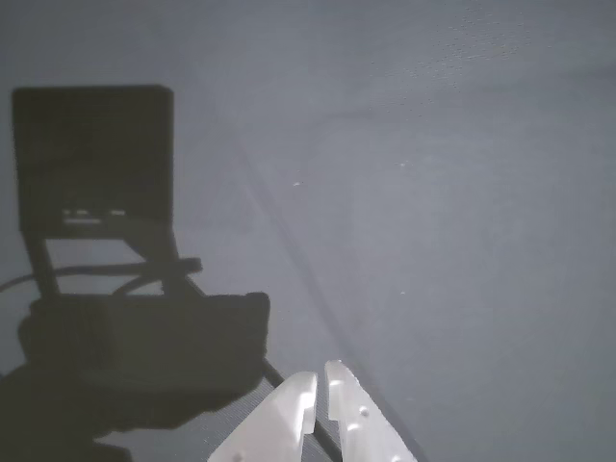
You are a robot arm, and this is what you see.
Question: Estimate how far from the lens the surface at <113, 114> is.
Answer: 11.7 centimetres

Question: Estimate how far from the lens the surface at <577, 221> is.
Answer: 11.2 centimetres

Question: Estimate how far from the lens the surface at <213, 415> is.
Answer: 13.4 centimetres

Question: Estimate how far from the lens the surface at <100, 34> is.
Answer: 11.2 centimetres

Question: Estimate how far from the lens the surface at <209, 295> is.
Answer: 12.6 centimetres

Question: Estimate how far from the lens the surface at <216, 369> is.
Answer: 13.1 centimetres

